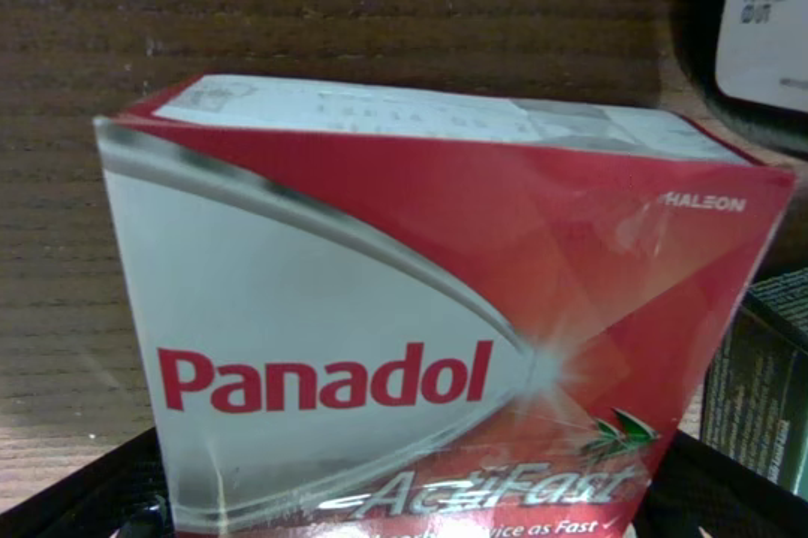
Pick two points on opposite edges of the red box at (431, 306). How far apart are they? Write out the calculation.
Physical size ≈ 7.1 cm
Endpoints: (132, 306), (738, 306)
Apparent size = 738 − 132 = 606 px
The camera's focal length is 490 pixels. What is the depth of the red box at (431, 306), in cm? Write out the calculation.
Distance = focal length × physical size ÷ apparent size = 490 × 7.1 ÷ 606 = 5.7 cm
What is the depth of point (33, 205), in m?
0.07
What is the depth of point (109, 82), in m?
0.07
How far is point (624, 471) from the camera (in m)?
0.07
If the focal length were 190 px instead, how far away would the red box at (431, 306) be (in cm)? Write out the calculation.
Distance = focal length × physical size ÷ apparent size = 190 × 7.1 ÷ 606 = 2.2 cm
